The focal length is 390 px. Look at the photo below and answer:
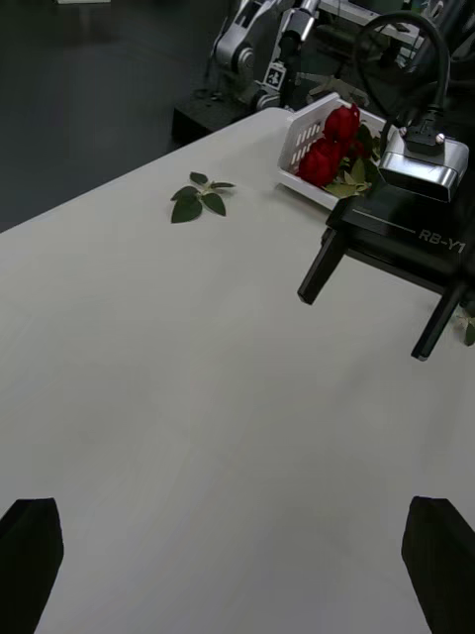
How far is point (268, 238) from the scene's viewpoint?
0.653 metres

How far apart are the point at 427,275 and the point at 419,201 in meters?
0.056

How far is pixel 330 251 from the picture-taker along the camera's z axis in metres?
0.306

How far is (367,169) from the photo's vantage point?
0.804m

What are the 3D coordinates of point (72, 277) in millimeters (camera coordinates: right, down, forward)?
(-213, -52, 507)

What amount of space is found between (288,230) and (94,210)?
322mm

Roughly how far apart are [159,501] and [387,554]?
22.4 cm

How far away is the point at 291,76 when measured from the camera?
6.062ft

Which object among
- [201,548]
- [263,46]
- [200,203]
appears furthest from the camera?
[263,46]

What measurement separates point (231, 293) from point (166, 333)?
4.62 inches

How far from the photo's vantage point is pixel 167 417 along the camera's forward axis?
16.22 inches

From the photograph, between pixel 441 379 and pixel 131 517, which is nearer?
pixel 131 517

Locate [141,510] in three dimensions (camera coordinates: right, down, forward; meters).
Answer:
(-0.085, 0.175, 0.348)

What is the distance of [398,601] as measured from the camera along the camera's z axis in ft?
1.132

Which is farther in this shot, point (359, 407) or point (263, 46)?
point (263, 46)

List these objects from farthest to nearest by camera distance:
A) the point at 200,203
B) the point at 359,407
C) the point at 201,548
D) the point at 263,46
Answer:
the point at 263,46 > the point at 200,203 > the point at 359,407 > the point at 201,548

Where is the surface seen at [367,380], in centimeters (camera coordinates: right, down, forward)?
(17.1, 8.2, 50.2)

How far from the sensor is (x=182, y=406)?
1.388 feet

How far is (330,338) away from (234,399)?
0.571 ft

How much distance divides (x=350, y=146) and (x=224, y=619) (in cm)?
80.9

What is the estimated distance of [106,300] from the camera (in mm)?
495

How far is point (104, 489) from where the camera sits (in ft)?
1.159
